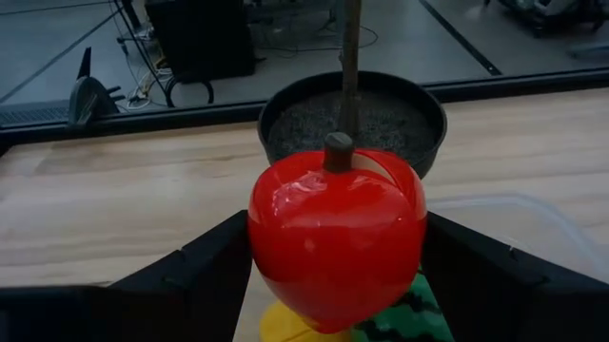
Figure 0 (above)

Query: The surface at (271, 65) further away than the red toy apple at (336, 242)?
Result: yes
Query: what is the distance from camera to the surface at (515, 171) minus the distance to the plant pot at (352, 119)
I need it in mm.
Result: 80
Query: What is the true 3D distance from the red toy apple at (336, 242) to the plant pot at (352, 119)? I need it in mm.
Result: 143
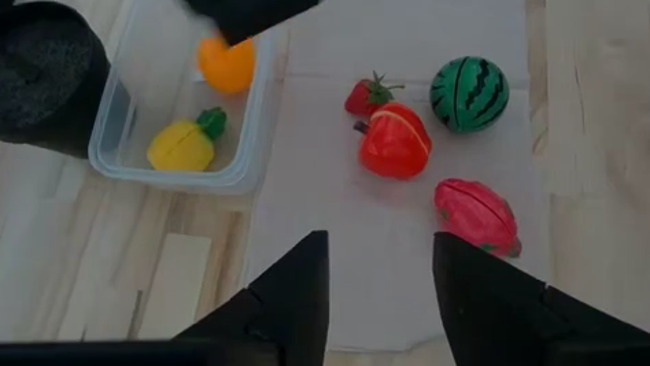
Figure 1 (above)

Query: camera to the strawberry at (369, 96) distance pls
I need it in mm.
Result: 382
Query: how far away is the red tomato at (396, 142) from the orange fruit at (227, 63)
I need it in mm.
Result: 165
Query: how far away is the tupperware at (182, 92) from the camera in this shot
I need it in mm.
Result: 442
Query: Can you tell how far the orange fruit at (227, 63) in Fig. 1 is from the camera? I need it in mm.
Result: 389
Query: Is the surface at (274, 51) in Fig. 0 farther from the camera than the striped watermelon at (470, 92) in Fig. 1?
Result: yes
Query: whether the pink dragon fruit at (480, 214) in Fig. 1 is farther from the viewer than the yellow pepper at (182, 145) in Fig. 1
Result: no
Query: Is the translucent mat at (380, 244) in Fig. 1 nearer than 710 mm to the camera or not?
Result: yes
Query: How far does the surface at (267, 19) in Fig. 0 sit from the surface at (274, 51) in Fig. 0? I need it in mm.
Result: 419
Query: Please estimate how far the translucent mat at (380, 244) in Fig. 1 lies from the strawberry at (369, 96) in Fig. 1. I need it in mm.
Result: 127
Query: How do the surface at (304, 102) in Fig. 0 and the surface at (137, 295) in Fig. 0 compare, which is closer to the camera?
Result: surface at (137, 295) in Fig. 0
